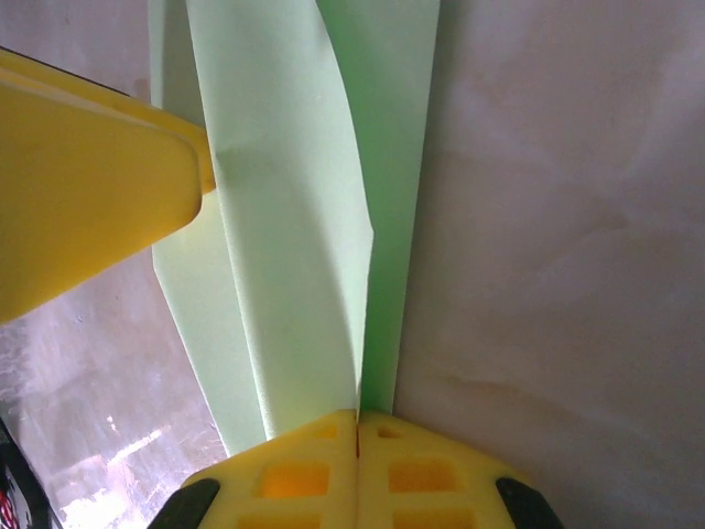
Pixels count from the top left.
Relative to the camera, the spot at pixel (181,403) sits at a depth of 0.149 metres.
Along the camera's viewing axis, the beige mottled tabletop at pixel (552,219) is 0.063 metres out.
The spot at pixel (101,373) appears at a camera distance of 0.193 metres.
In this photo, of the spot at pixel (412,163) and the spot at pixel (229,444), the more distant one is the spot at pixel (229,444).
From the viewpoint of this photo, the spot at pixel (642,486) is 0.061 metres away.
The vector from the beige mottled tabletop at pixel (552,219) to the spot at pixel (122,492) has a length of 0.226 metres.
